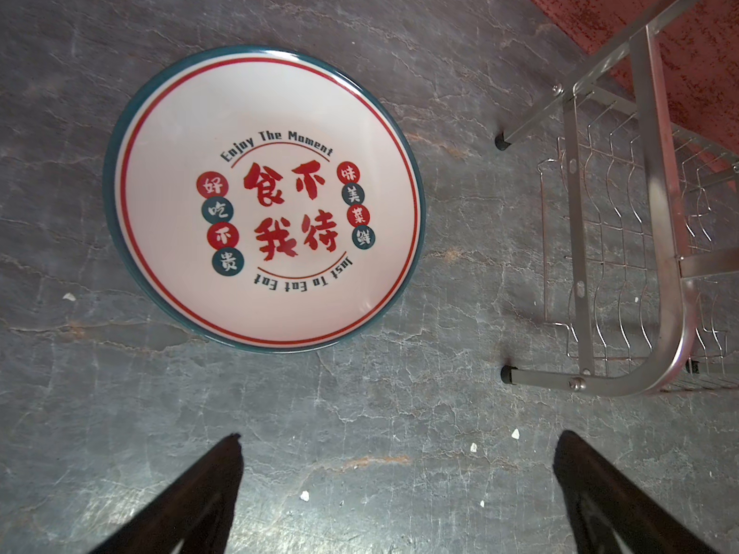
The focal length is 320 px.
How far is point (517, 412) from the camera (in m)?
0.303
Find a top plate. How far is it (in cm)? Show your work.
Location: (266, 198)
Endpoints: (264, 48), (264, 350)
Span in the image = 350 − 48 = 302 px
True span ≈ 19.5 cm
Depth = focal length × true span / span in the image = 320 × 19.5 / 302 = 20.7 cm
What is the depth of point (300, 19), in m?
0.276
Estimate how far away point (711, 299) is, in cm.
46.9
